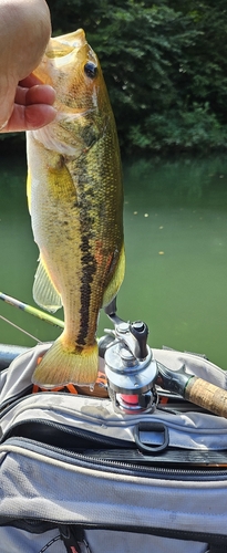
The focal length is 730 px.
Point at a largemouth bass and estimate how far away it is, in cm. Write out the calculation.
Location: (76, 208)
Edge pixels: (76, 381), (80, 29)
Size in the image = sqrt((80 - 76)^2 + (381 - 29)^2) = 352 px
True size: about 30.2 cm
Depth = focal length * true size / size in the image = 730 * 30.2 / 352 = 62.6 cm
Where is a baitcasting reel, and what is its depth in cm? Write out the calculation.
Location: (129, 365)
Edge pixels: (114, 302), (138, 411)
Size in the image = sqrt((138 - 114)^2 + (411 - 302)^2) = 112 px
True size: about 10.5 cm
Depth = focal length * true size / size in the image = 730 * 10.5 / 112 = 68.4 cm
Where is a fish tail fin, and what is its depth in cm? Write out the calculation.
Location: (66, 366)
Edge pixels: (32, 375), (97, 360)
Size in the image = sqrt((97 - 32)^2 + (375 - 360)^2) = 67 px
True size: about 6.2 cm
Depth = focal length * true size / size in the image = 730 * 6.2 / 67 = 67.6 cm
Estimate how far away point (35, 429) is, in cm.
67.0
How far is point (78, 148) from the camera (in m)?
0.611
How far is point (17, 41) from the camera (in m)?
0.506
